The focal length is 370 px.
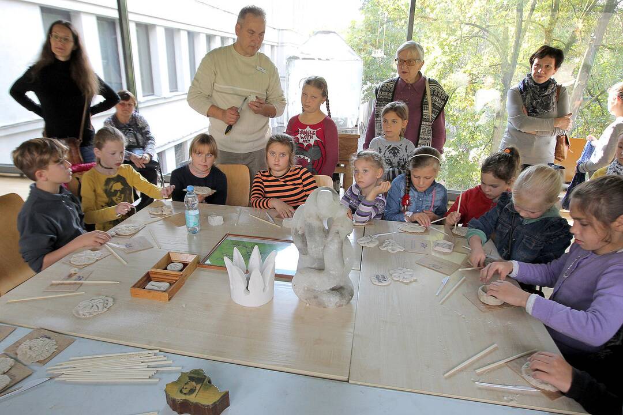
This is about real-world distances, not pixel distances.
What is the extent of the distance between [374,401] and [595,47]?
4.98m

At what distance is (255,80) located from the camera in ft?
10.3

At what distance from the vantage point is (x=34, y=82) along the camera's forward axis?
3.03m

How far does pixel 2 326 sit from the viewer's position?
1.30 m

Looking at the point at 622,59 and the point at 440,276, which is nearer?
the point at 440,276

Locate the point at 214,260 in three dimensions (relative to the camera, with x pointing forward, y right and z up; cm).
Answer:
(178, -47, -26)

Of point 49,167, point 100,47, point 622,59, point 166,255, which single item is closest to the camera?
point 166,255

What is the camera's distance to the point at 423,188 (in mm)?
2545

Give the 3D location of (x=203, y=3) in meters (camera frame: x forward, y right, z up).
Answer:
(5.73, -1.66, 3.16)

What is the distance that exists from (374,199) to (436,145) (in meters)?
1.37

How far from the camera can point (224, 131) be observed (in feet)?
10.4

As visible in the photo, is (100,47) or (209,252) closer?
(209,252)

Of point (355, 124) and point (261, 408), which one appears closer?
point (261, 408)

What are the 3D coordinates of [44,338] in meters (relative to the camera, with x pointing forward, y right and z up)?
(1.25, -0.90, -0.44)

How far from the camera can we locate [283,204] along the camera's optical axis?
2375 mm

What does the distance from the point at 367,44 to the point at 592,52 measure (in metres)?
2.54

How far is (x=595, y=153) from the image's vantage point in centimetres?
358

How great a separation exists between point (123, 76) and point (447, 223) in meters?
4.80

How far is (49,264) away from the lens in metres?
1.82

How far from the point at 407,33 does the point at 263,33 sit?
232 centimetres

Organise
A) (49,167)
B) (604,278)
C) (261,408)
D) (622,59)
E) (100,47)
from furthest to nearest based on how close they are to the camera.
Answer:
(100,47) → (622,59) → (49,167) → (604,278) → (261,408)

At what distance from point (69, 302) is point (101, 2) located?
499 centimetres

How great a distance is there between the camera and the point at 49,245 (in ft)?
6.26
